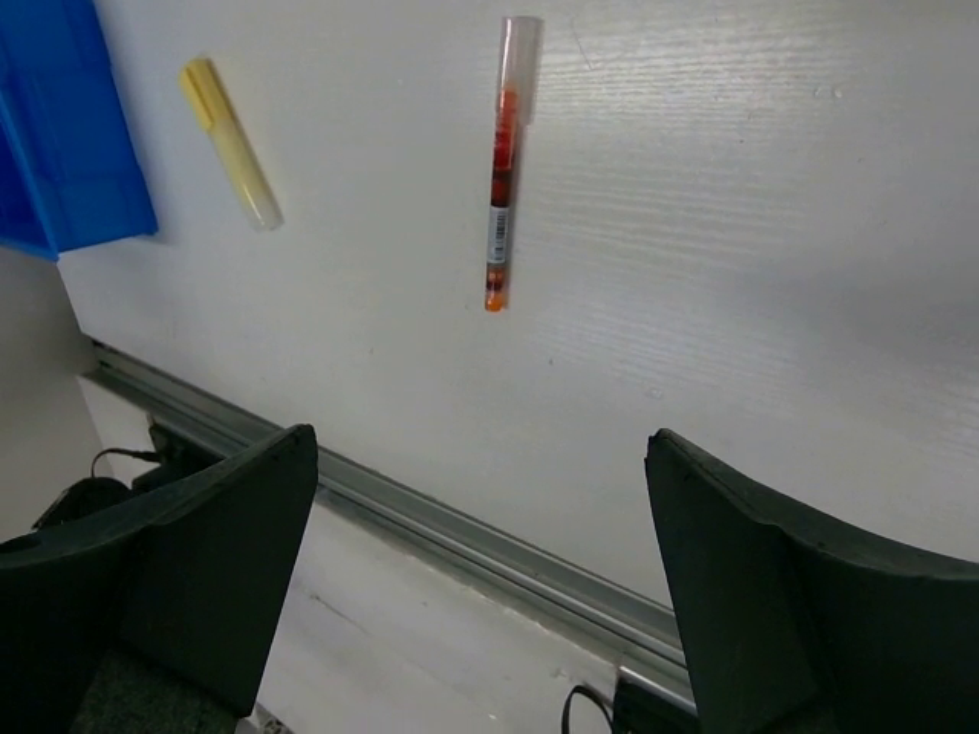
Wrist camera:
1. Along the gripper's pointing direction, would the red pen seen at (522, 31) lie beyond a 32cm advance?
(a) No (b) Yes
a
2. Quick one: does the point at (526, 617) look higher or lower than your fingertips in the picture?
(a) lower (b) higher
a
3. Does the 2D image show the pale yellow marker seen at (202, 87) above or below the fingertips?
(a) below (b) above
b
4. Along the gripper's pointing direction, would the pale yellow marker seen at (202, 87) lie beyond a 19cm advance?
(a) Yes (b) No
a
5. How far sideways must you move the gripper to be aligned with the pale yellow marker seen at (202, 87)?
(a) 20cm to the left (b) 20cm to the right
a
